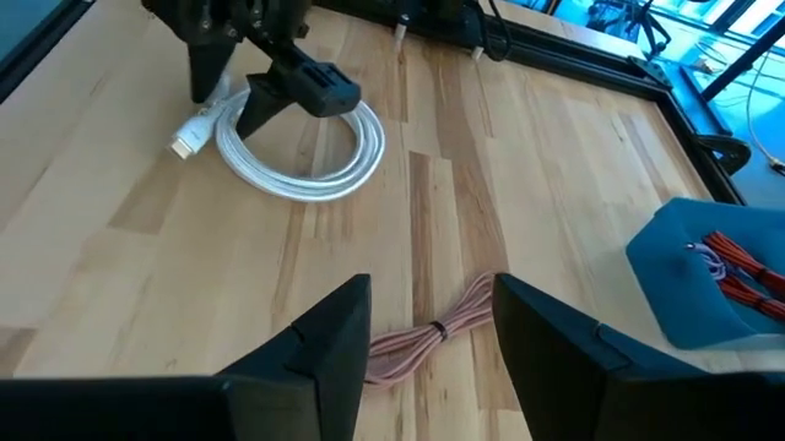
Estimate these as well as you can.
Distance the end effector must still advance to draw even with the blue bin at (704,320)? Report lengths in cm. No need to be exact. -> 17 cm more.
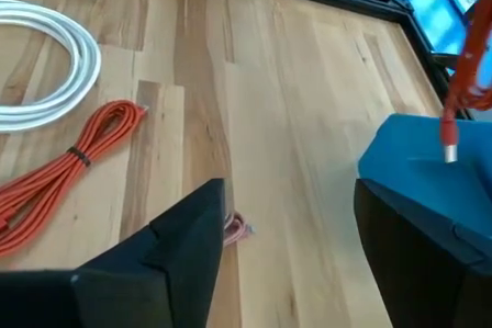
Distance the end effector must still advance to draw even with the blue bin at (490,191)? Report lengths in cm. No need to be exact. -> 27 cm more.
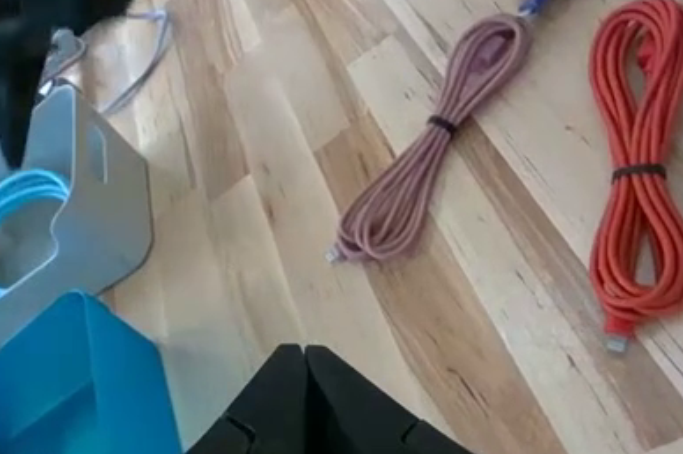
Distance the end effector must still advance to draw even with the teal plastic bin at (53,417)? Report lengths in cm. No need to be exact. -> 25 cm more.
